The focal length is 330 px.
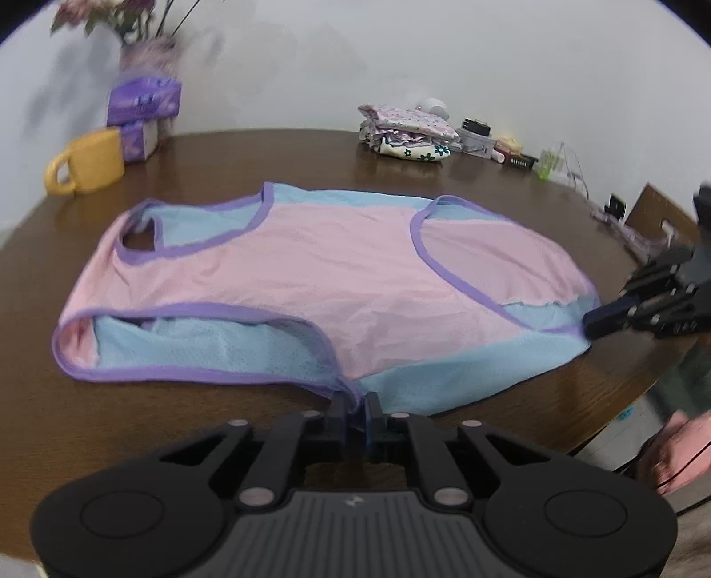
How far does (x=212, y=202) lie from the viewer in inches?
13.48

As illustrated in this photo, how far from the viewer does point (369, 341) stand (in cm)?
22.1

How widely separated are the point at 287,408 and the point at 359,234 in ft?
0.66

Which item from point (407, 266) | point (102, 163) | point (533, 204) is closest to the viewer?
point (407, 266)

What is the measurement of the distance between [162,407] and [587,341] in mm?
348

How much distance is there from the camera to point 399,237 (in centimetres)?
33.3

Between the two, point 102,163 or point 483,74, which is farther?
point 483,74

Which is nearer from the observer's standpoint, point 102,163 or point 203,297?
point 203,297

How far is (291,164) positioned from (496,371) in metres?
0.43

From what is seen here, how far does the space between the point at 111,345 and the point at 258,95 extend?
27.75 inches

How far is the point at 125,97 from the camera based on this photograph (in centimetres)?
34.7

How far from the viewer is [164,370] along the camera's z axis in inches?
6.71

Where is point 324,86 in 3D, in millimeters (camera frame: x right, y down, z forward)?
(-75, -564, 643)

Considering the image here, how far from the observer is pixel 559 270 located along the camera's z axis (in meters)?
0.36

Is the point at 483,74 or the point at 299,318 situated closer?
the point at 299,318

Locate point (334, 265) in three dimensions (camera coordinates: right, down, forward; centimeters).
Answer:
(-1.8, -4.8, 27.8)

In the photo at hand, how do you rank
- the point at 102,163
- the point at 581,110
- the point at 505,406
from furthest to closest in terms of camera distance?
the point at 581,110
the point at 102,163
the point at 505,406

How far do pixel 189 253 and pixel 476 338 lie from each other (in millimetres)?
248

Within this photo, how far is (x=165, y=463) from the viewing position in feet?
0.21

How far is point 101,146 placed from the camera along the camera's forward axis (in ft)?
1.04

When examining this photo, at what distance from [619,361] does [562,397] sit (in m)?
0.12

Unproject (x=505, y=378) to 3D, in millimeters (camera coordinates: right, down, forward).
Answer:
(106, 40, 217)

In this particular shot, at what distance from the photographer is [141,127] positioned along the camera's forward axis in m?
0.39
